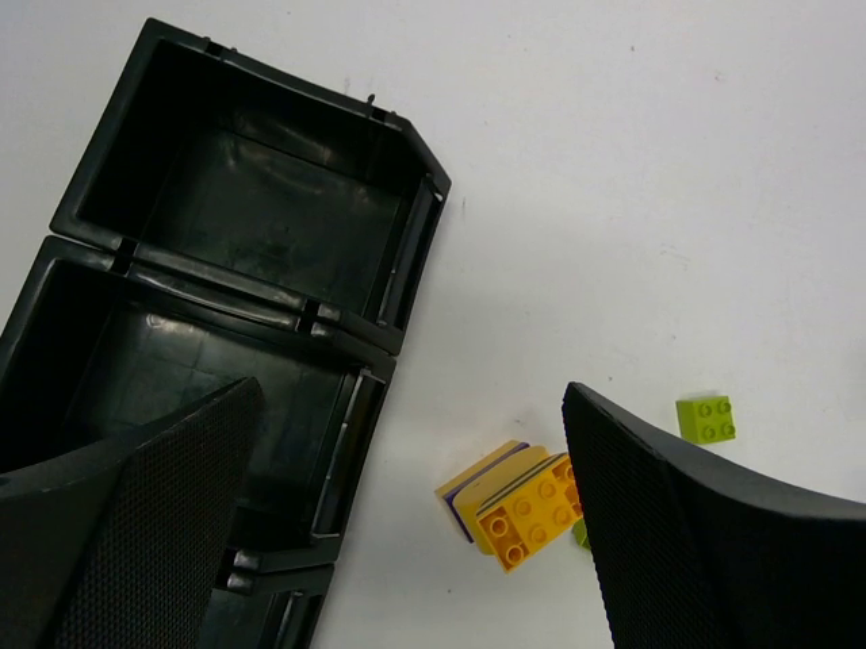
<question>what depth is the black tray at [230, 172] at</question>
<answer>Roughly 34 cm.</answer>
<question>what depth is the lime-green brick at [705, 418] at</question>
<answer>Roughly 37 cm.</answer>
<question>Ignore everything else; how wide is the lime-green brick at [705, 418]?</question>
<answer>Roughly 4 cm.</answer>
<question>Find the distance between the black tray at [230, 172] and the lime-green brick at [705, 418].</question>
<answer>~36 cm</answer>
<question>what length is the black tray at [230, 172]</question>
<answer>Around 18 cm, longest side.</answer>
